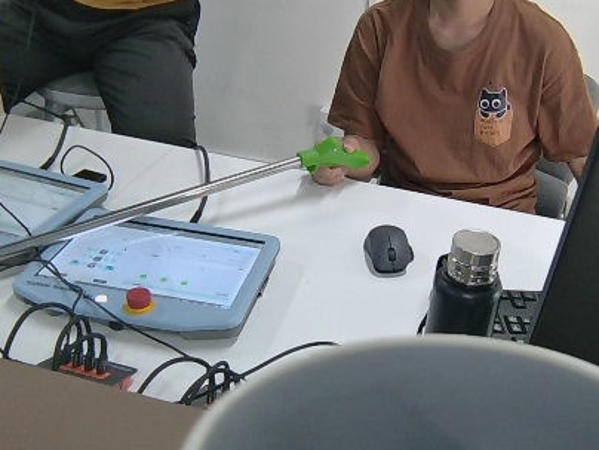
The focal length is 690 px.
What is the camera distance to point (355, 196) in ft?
3.953

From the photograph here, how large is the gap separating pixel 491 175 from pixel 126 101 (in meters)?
0.803

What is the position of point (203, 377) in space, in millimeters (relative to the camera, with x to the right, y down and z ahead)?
(-94, 152, 694)

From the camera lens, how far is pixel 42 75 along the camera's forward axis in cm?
165.2

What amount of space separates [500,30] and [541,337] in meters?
0.941

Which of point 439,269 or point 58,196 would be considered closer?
point 439,269

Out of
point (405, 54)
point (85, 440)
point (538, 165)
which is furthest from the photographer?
point (538, 165)

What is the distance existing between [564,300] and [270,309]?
0.472m

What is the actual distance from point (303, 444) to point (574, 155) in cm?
137.7

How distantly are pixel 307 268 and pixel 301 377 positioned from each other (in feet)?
2.834

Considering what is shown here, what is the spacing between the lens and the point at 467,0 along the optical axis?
1.307 m

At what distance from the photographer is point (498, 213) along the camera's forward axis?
3.855 ft

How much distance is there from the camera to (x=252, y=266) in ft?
3.110

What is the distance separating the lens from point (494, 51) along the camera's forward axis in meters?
1.344

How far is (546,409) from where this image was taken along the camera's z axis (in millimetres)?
144

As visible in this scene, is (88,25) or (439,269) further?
(88,25)

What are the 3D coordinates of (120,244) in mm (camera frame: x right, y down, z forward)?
(-248, 27, 989)

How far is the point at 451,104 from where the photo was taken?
1.404m

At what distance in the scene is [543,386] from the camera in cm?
14.4

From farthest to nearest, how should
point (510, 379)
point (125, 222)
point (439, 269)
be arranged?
point (125, 222), point (439, 269), point (510, 379)

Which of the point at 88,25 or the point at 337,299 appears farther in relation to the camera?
the point at 88,25

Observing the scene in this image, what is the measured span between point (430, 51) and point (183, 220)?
2.113ft

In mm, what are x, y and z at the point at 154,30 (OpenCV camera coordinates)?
(-330, -448, 1632)
